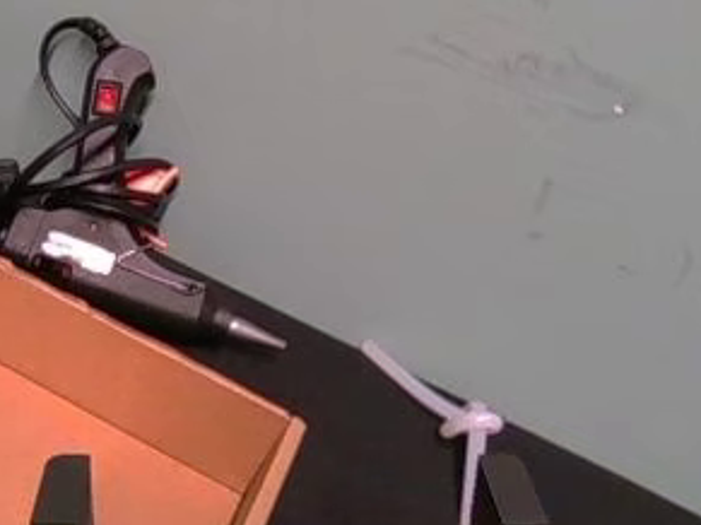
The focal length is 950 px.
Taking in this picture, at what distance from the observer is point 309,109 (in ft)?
1.32

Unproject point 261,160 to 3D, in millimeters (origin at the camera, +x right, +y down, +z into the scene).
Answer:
(-40, -46, 416)

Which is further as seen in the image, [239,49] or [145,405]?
[239,49]

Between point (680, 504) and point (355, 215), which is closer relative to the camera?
point (355, 215)

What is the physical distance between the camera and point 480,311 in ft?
1.40

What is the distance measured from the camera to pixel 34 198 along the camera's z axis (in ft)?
1.23

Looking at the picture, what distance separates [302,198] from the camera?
42.0 centimetres

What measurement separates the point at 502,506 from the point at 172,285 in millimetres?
234

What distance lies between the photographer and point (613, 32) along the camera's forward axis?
36.3 cm

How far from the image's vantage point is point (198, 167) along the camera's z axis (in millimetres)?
425

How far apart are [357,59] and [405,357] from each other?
0.462ft

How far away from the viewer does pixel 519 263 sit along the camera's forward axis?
411 mm

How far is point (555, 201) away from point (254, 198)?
0.13m

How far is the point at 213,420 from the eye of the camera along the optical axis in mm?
329

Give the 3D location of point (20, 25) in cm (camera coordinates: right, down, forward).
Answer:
(-15.1, -10.9, 41.5)

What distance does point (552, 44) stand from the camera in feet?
1.21

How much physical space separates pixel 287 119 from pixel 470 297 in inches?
4.38

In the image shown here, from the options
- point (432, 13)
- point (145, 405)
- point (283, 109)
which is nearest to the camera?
point (145, 405)

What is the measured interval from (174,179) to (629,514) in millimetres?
243

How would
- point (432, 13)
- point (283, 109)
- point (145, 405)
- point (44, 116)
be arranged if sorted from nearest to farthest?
point (145, 405)
point (432, 13)
point (283, 109)
point (44, 116)

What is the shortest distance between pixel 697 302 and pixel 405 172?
129mm

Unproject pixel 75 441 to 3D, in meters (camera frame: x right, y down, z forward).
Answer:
(-0.096, 0.062, 0.325)
